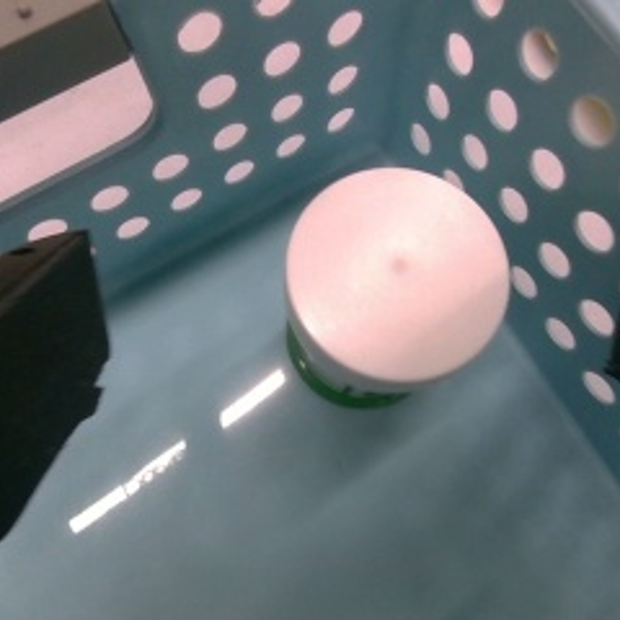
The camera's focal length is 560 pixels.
small white-lidded jar position in the image:
[391, 275]
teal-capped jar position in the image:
not visible
